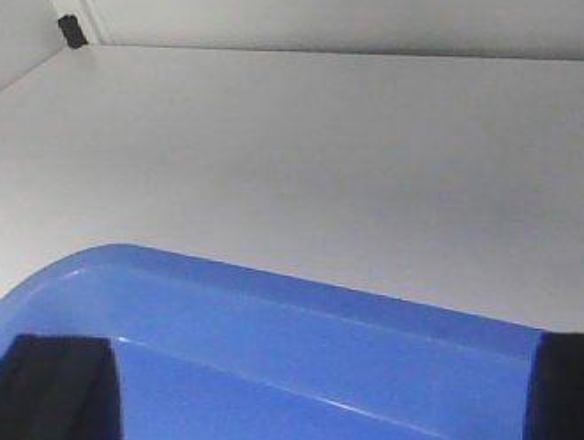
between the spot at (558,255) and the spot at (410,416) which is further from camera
The spot at (558,255).

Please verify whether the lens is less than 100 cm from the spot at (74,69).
Yes.

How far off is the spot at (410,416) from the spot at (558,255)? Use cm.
Approximately 8.9 cm.

